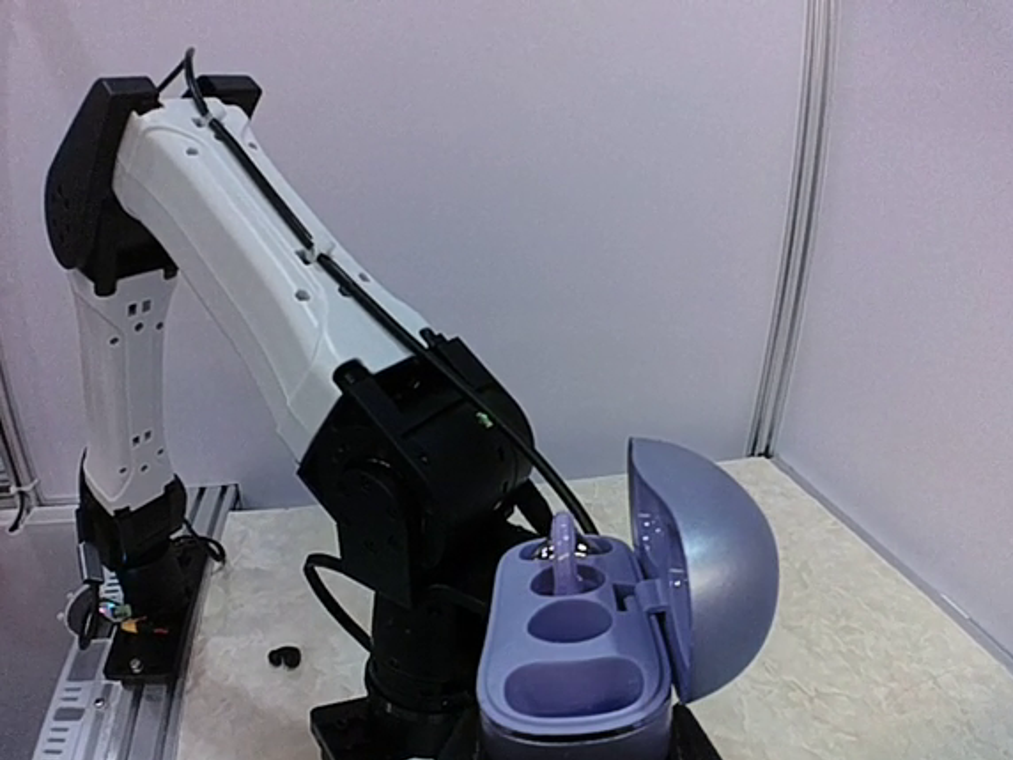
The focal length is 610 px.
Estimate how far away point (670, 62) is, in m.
0.614
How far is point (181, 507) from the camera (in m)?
0.427
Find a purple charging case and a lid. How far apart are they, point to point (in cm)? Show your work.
Purple charging case: pixel (604, 628), depth ≈ 9.1 cm
Lid: pixel (702, 535), depth ≈ 8.9 cm
Difference across the image ≈ 2.1 cm
Depth difference = 9.1 - 8.9 = 0.2 cm
Total distance = √(difference across the image² + depth difference²) = √(2.1² + 0.2²) = 2.1 cm
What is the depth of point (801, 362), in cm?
79.1
